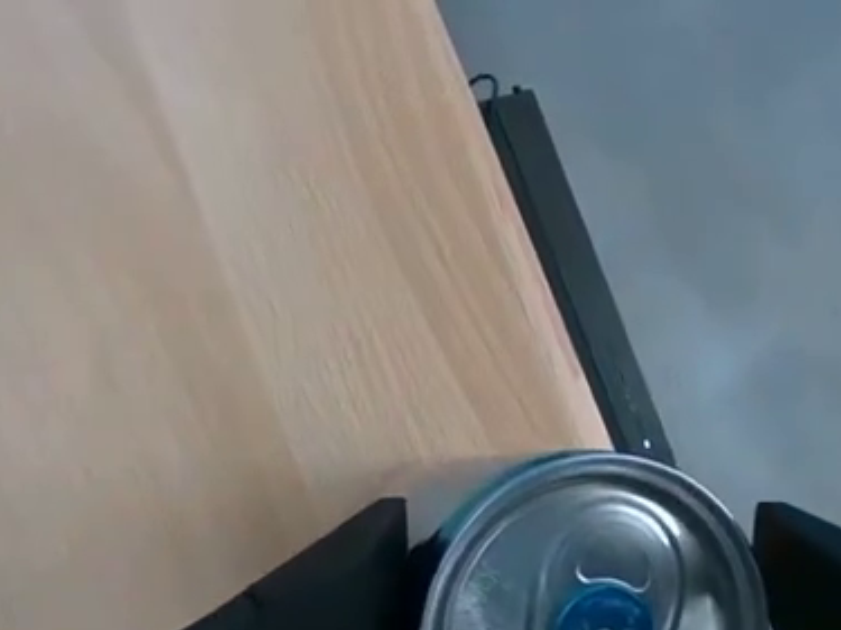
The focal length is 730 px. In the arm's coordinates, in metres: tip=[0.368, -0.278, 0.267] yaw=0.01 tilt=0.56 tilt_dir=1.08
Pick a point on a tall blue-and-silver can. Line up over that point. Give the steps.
Tall blue-and-silver can: pixel (590, 628)
Going straight down, the gripper lands at: (602, 526)
Gap right in the picture: about -0.005 m
Gap up in the picture: about -0.013 m
Picture right, in the arm's axes = (cos(yaw), sin(yaw)) = (cos(0.01), sin(0.01)) = (1.000, 0.010)
Picture up, in the arm's axes = (-sin(yaw), cos(yaw)) = (-0.010, 1.000)
Move = gap right * picture right + gap up * picture up = -0.005 * (1.000, 0.010) + (-0.013) * (-0.010, 1.000) = (-0.005, -0.013) m
Goal = tip + move = (0.368, -0.278) + (-0.005, -0.013) = (0.363, -0.291) m
Length of the move = sqrt((-0.005)^2 + (-0.013)^2) = 0.014 m
Lined up before the move (within 0.02 m)? 0.014 < 0.02, so yes
